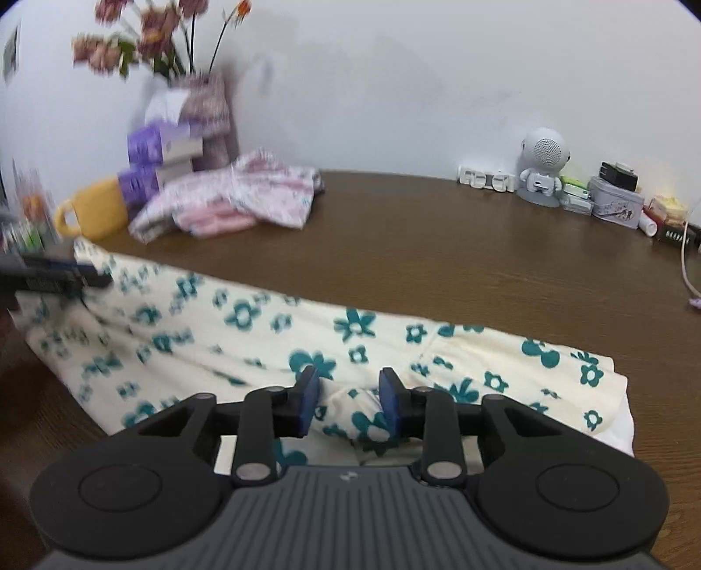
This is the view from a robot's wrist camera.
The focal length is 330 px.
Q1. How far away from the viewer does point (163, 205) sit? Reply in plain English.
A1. The distance from the camera to point (163, 205) is 38.2cm.

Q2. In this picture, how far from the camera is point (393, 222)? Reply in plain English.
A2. From the lens, point (393, 222) is about 39.1cm away.

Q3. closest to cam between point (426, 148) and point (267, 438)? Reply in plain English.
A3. Of point (426, 148) and point (267, 438), the shallower in depth is point (267, 438).

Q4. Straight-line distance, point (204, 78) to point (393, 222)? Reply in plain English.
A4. The actual distance between point (204, 78) and point (393, 222) is close to 50.0cm.

